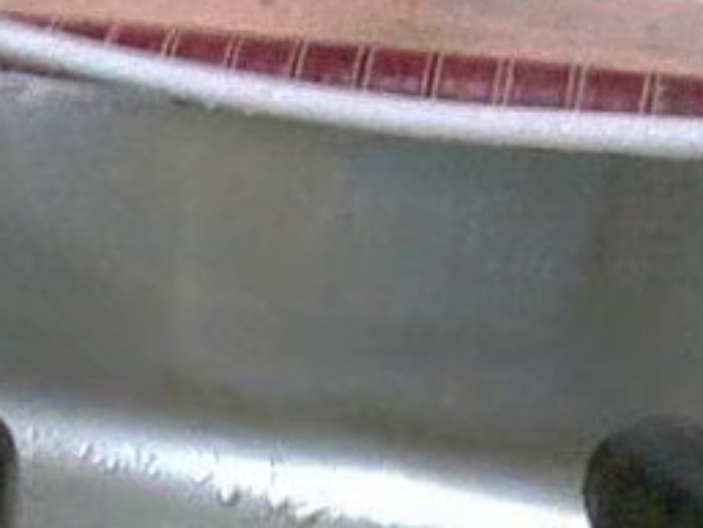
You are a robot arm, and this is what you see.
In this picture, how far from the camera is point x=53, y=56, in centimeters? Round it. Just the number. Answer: 32
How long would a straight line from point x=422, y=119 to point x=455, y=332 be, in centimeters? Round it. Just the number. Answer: 7
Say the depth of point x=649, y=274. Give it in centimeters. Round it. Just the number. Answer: 31
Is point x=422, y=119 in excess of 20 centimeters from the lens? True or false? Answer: True.
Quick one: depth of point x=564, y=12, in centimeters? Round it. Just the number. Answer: 35
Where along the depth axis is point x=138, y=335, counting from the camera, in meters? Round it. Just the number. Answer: 0.36
